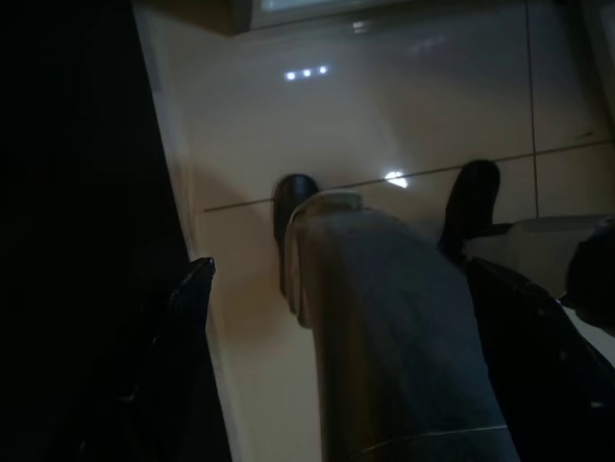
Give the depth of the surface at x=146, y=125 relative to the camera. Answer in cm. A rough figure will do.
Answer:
58 cm
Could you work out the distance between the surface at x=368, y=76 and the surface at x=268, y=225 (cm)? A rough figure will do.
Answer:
26 cm
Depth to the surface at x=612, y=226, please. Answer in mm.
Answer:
324 mm
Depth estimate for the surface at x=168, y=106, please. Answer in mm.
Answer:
582 mm
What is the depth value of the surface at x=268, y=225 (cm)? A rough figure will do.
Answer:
63 cm
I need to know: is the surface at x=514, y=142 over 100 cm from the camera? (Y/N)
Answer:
N
